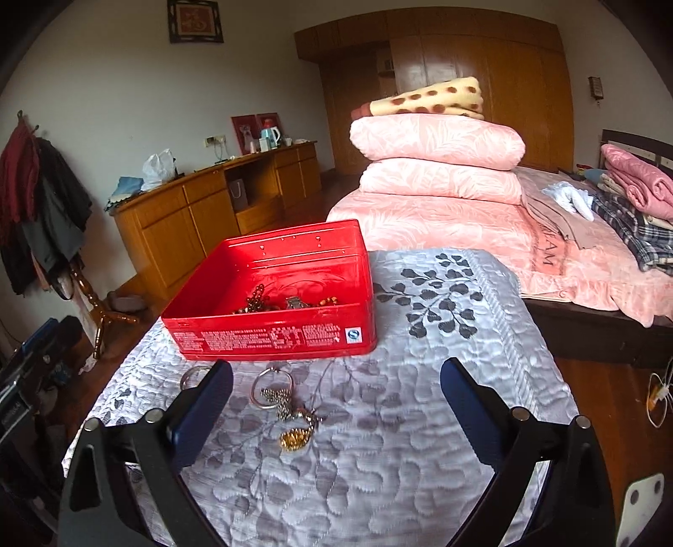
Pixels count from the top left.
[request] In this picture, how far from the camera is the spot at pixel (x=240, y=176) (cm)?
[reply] About 202.0cm from the camera.
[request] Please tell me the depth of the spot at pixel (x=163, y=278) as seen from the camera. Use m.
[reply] 1.372m or so.
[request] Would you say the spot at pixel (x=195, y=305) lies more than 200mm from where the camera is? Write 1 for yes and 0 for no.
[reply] 1
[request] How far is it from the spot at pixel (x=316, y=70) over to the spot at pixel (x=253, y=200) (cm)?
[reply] Approximately 286.8cm.
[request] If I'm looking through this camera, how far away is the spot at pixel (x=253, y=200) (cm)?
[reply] I'd estimate 215.9cm.
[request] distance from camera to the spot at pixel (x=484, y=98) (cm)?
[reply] Around 211.1cm.
